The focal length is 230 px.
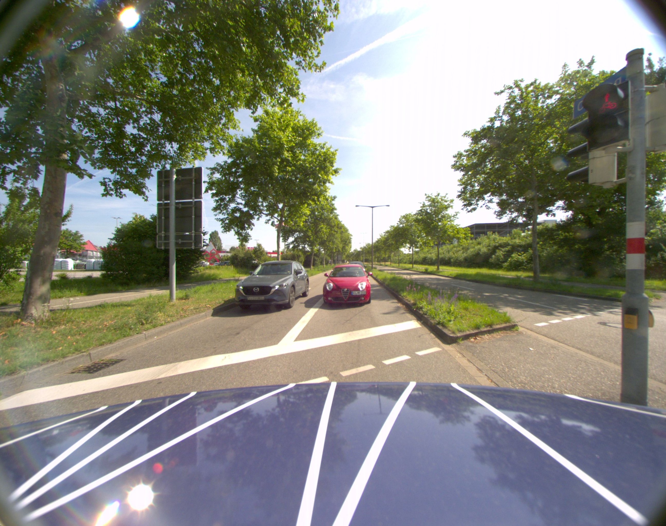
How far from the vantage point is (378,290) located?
13081 millimetres

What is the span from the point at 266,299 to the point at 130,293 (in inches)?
398

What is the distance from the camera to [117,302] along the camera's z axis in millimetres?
9822

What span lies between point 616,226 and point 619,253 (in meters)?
4.02

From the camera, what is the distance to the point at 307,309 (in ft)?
28.0

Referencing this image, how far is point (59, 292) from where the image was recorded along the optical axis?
12.3 meters

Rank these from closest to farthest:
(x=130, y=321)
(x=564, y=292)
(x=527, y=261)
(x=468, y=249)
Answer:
(x=130, y=321) < (x=564, y=292) < (x=527, y=261) < (x=468, y=249)

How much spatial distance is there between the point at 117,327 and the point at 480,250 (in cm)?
4916

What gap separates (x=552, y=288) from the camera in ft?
43.5

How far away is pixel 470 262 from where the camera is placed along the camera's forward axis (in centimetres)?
4453

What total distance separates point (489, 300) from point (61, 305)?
13.5 metres

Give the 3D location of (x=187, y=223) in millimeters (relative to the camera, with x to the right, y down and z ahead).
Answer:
(-5288, -1515, 8415)

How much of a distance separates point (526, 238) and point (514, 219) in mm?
10915

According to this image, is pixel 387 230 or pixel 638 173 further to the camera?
pixel 387 230

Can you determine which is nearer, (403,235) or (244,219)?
(244,219)

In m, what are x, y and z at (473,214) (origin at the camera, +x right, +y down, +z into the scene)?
(11.23, -4.15, 18.83)

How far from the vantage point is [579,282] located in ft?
57.7

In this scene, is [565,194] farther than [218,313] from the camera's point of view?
Yes

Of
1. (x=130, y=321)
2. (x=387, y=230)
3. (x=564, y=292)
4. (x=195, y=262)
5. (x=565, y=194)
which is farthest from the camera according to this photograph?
(x=387, y=230)

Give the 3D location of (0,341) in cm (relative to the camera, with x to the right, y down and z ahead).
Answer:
(-588, 133, 411)

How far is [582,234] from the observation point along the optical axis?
2274 cm

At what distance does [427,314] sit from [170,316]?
7373mm

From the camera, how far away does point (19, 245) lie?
9.67m
